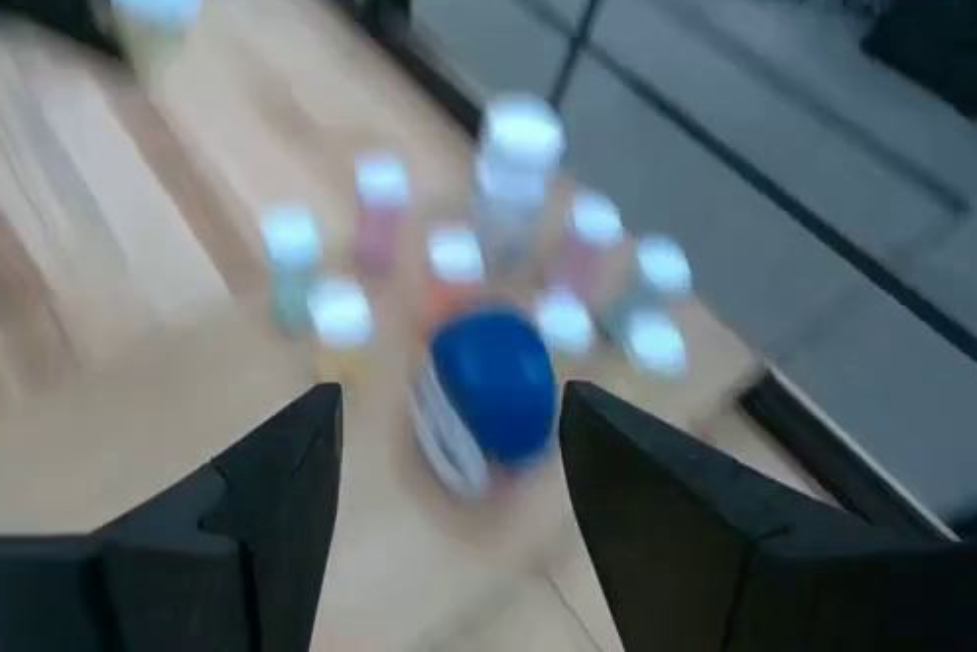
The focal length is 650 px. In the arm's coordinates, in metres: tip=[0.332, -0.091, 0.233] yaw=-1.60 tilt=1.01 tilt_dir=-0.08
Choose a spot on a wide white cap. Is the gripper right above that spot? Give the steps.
Wide white cap: pixel (335, 298)
Where the gripper would land: (378, 629)
Offset right in the image ≈ -0.026 m
Offset up in the image ≈ 0.121 m
Image right, in the arm's axes = (cos(yaw), sin(yaw)) = (cos(-1.60), sin(-1.60)) = (-0.029, -1.000)
Image up, in the arm's axes = (-sin(yaw), cos(yaw)) = (1.000, -0.029)
Move = offset right × image right + offset up × image up = -0.026 × (-0.029, -1.000) + 0.121 × (1.000, -0.029) = (0.122, 0.022) m
Goal = tip + move = (0.332, -0.091) + (0.122, 0.022) = (0.454, -0.069) m
Length of the move = √(0.122² + 0.022²) = 0.124 m
Lined up (within 0.02 m)? 0.124 ≥ 0.02, so no
